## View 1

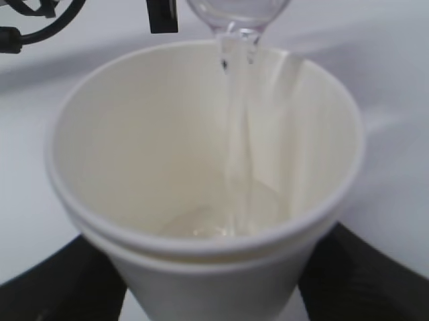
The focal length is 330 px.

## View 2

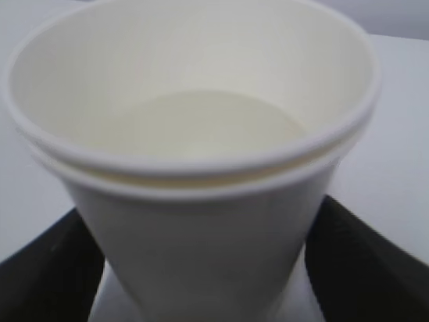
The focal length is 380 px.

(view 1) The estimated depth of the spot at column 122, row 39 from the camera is 41 cm.
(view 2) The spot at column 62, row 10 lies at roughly 32 cm from the camera.
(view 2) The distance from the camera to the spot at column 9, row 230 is 15 cm.
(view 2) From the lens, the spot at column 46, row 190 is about 17 cm away.
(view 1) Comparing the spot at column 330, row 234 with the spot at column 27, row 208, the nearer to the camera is the spot at column 330, row 234.
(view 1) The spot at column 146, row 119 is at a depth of 11 cm.
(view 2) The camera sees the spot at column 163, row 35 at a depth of 11 cm.
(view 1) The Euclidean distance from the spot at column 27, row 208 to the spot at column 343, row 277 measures 23 cm.
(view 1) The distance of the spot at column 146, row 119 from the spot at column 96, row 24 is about 39 cm.
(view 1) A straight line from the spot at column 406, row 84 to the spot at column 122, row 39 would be 32 cm long.
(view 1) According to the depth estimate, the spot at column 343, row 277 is 8 cm from the camera.
